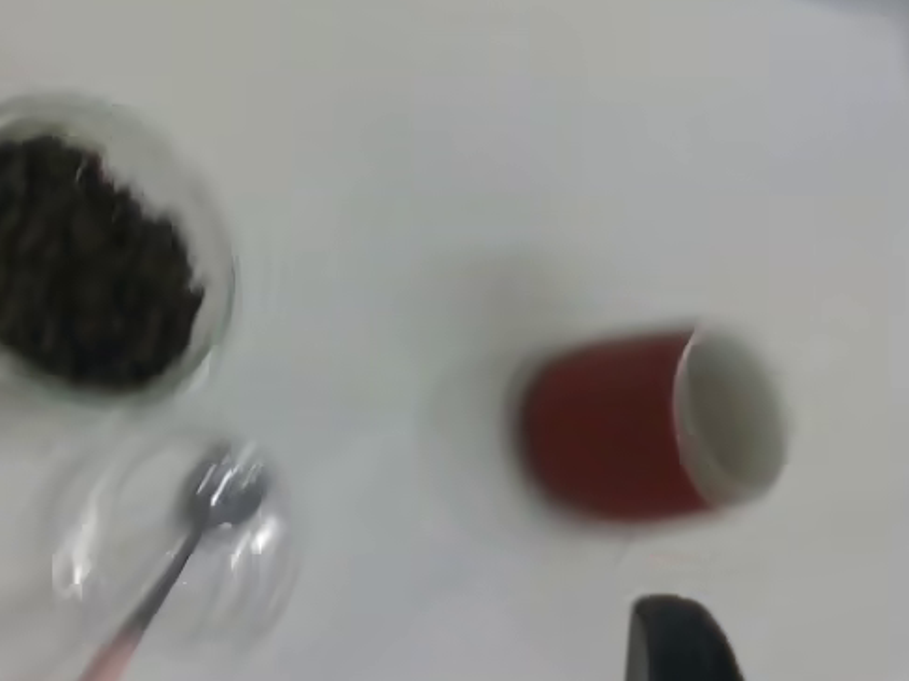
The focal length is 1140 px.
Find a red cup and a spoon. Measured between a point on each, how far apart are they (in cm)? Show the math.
Red cup: at (657, 424), depth ~ 43.9 cm
Spoon: at (230, 484), depth ~ 40.6 cm
Offset across the image ~ 16.0 cm
Depth offset = 43.9 - 40.6 = 3.3 cm
Straight-line distance = sqrt(offset across the image**2 + depth offset**2) = sqrt(16.0**2 + 3.3**2) = 16.3 cm
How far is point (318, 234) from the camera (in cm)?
45.2
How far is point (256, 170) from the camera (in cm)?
43.6
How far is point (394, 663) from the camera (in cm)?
44.4
